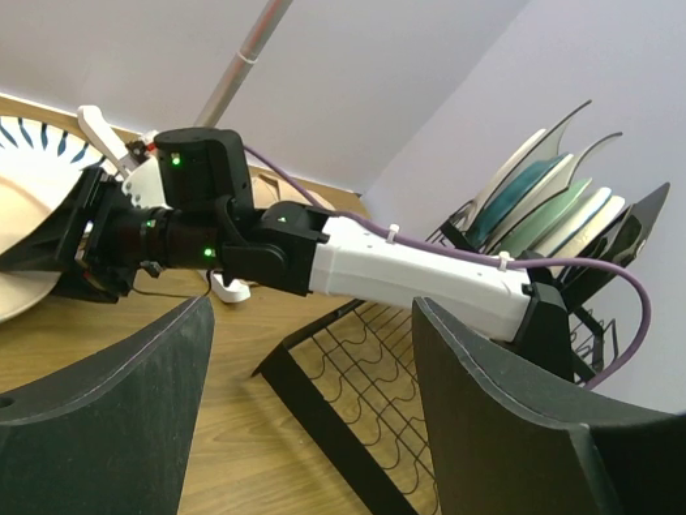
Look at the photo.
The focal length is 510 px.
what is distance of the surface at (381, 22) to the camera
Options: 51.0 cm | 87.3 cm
87.3 cm
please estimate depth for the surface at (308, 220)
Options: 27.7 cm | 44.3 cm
44.3 cm
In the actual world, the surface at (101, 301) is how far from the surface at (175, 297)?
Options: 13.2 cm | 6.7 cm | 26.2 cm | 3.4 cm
13.2 cm
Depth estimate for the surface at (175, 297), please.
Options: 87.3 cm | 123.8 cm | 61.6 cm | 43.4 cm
61.6 cm
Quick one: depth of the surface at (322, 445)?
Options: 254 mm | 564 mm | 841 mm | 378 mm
564 mm
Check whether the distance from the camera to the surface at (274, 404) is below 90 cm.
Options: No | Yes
Yes
